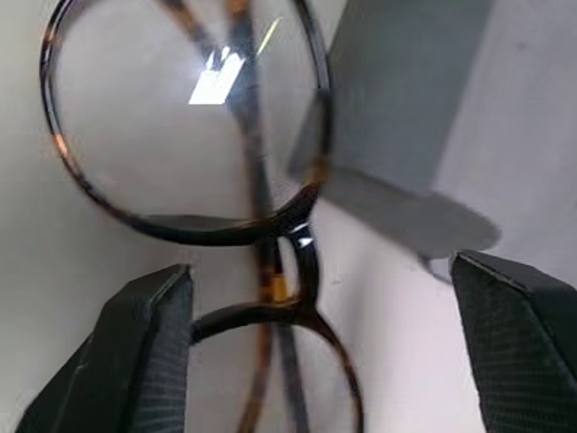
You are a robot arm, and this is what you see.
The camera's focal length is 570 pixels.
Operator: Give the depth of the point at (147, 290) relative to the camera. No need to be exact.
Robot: 4 in
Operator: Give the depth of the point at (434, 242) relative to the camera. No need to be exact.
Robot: 6 in
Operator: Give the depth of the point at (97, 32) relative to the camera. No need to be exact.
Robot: 4 in
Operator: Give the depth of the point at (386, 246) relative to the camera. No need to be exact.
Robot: 6 in
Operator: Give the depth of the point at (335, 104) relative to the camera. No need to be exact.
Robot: 5 in
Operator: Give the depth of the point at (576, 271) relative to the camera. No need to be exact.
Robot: 7 in
